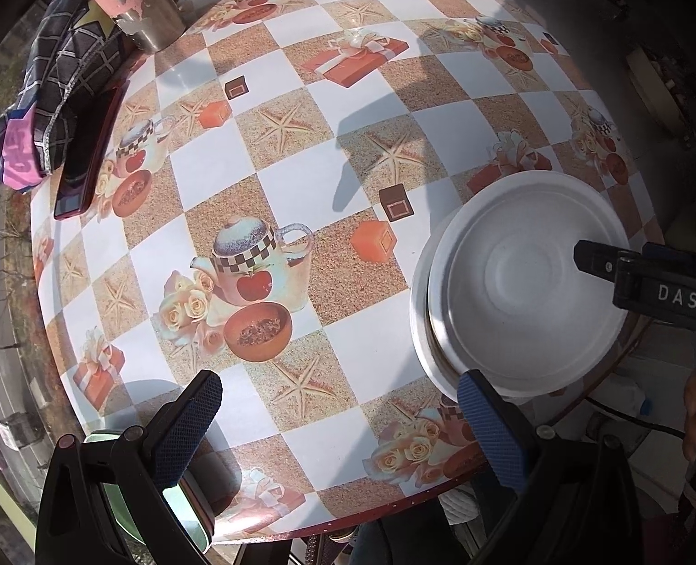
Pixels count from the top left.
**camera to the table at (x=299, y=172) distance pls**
16.8 centimetres.

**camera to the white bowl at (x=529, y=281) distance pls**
15.1 centimetres.

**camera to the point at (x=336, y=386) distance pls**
16.6 centimetres.

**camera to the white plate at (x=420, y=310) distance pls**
14.0 centimetres.

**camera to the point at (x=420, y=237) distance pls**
16.7 centimetres.

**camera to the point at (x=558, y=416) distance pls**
15.9 centimetres.

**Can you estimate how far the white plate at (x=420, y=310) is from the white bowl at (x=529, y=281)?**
8.0 centimetres.

